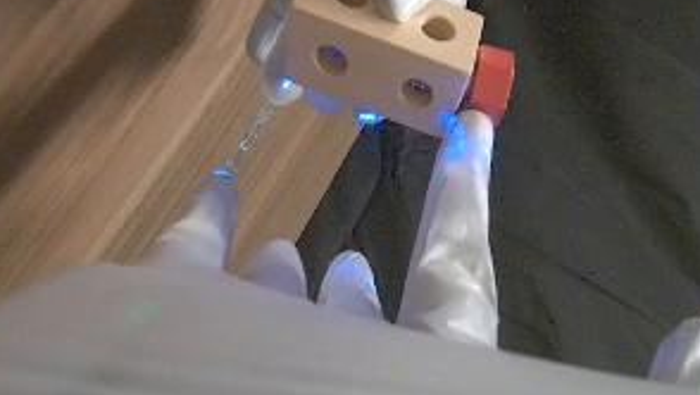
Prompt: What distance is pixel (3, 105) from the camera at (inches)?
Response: 8.5in

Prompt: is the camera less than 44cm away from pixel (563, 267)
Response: No

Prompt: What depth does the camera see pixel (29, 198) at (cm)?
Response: 24.7cm

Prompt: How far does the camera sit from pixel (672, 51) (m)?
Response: 0.790m

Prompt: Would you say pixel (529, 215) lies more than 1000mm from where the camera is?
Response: No

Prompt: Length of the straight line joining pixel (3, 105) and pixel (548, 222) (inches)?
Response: 24.2in

